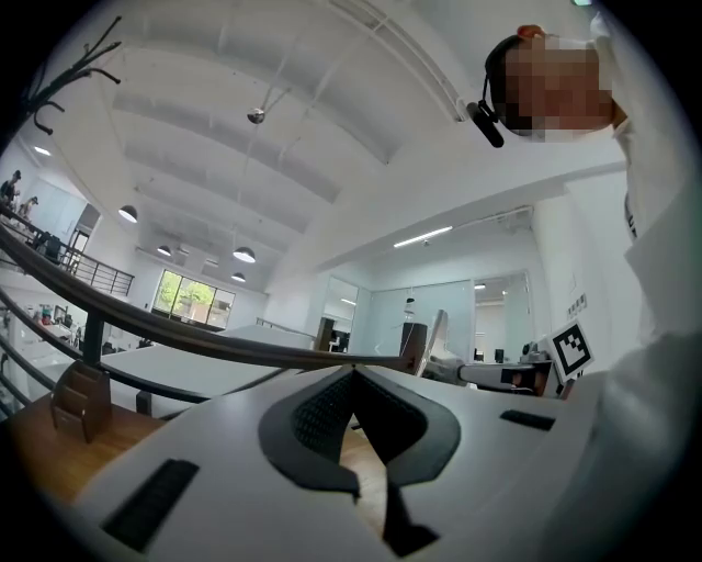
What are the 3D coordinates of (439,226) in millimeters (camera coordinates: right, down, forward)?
(824, -550, 1417)

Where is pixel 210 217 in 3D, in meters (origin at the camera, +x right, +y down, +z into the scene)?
(-4.109, -1.939, 3.751)

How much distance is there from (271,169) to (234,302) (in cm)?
496.7

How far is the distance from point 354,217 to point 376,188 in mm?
532

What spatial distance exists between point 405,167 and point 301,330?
3326 mm

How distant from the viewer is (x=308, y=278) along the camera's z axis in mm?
3608

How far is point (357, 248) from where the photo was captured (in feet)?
6.94

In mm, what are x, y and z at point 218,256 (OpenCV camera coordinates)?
(-4811, -1029, 5018)

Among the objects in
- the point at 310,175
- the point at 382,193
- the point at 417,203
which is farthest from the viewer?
the point at 310,175

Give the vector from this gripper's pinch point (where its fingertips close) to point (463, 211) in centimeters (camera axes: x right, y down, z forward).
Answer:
(91.2, -66.1, 104.7)

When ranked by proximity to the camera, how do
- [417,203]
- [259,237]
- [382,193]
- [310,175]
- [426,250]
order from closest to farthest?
1. [417,203]
2. [382,193]
3. [310,175]
4. [426,250]
5. [259,237]

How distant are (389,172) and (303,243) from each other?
8.790 ft

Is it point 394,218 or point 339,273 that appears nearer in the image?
point 394,218

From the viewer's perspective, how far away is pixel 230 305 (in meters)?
5.50

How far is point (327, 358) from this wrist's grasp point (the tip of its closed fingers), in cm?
62.0

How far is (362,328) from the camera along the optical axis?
4.15 metres

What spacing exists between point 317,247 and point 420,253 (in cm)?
229.1

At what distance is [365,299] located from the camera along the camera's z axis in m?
4.34

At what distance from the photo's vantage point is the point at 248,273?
5.71 m

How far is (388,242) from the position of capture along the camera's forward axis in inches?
72.28

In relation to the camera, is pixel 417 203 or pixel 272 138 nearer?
pixel 417 203

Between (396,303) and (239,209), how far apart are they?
4.58 meters

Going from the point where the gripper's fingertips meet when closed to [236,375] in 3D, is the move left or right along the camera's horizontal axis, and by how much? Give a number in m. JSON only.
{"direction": "left", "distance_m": 1.383}

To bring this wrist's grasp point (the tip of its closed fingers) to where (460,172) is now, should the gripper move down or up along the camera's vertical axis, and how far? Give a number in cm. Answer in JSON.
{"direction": "up", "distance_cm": 105.8}

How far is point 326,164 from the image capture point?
249.0cm

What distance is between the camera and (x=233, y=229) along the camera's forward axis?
4226 mm
